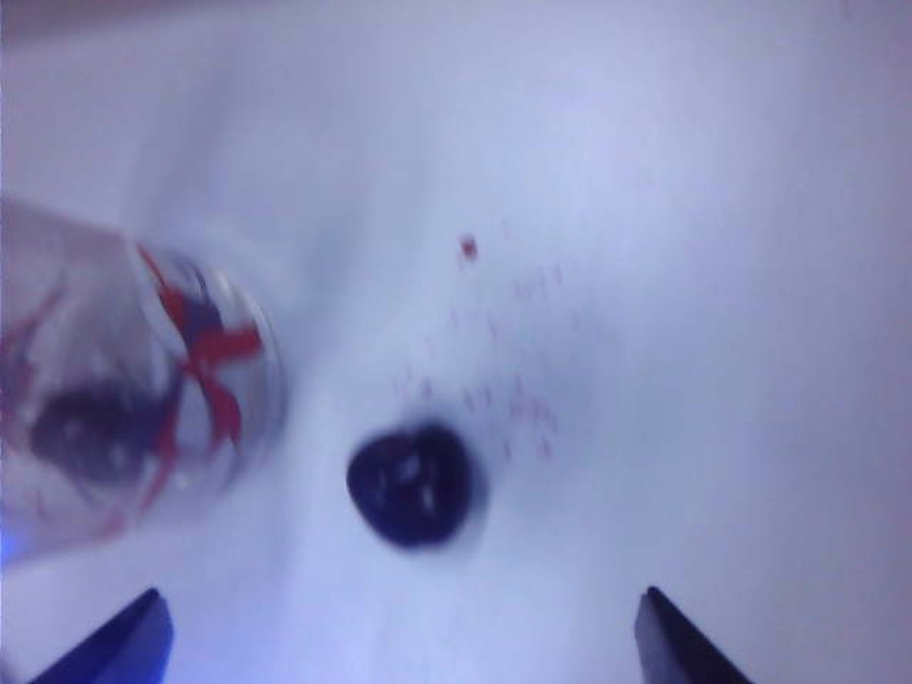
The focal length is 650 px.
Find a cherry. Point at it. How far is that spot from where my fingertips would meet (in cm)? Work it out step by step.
Where the fingertips would meet: at (403, 592), depth ≈ 9.6 cm
Cherry: at (413, 483), depth ≈ 14.5 cm
Ahead = object depth - fingertip depth = 14.5 - 9.6 = 4.9 cm
Right of the fingertips ≈ -0.2 cm
Down from the fingertips ≈ -0.5 cm
Straight-line distance = sqrt(ahead^2 + right^2 + down^2) = sqrt(4.9^2 + (-0.2)^2 + (-0.5)^2) = 4.9 cm
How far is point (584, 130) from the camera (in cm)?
15.9
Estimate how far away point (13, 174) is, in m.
0.22
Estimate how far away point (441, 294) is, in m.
0.17
